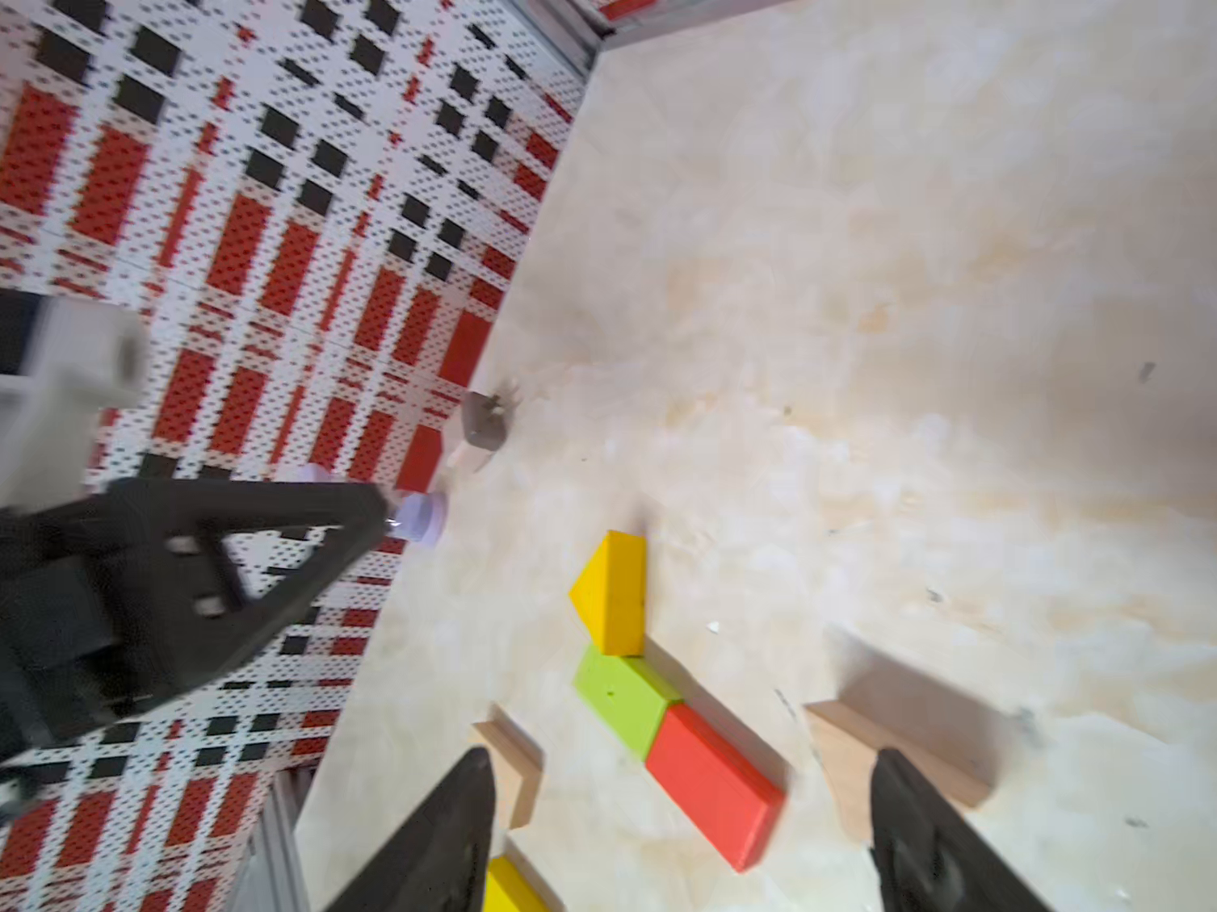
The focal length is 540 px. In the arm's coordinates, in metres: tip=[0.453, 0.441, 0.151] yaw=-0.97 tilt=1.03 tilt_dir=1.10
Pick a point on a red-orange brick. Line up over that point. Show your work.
Red-orange brick: pixel (713, 792)
Going straight down, the gripper lands at: (907, 751)
Error right in the picture ≈ -0.077 m
Error up in the picture ≈ -0.016 m
Picture right, in the arm's axes = (cos(yaw), sin(yaw)) = (cos(-0.97), sin(-0.97)) = (0.565, -0.825)
Picture up, in the arm's axes = (-sin(yaw), cos(yaw)) = (0.825, 0.565)
Move = error right · picture right + error up · picture up = -0.077 · (0.565, -0.825) + (-0.016) · (0.825, 0.565) = (-0.057, 0.054) m
New position = tip + move = (0.453, 0.441) + (-0.057, 0.054) = (0.396, 0.495) m
Distance to move = √((-0.057)² + 0.054²) = 0.079 m
Lined up before the move (within 0.02 m)? 0.079 ≥ 0.02, so no
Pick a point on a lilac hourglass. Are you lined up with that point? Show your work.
Lilac hourglass: pixel (426, 514)
Going straight down, the gripper lands at: (907, 751)
Error right in the picture ≈ -0.350 m
Error up in the picture ≈ 0.150 m
Picture right, in the arm's axes = (cos(yaw), sin(yaw)) = (cos(-0.97), sin(-0.97)) = (0.565, -0.825)
Picture up, in the arm's axes = (-sin(yaw), cos(yaw)) = (0.825, 0.565)
Move = error right · picture right + error up · picture up = -0.350 · (0.565, -0.825) + 0.150 · (0.825, 0.565) = (-0.074, 0.373) m
New position = tip + move = (0.453, 0.441) + (-0.074, 0.373) = (0.379, 0.814) m
Distance to move = √((-0.074)² + 0.373²) = 0.380 m
Lined up (within 0.02 m)? 0.380 ≥ 0.02, so no
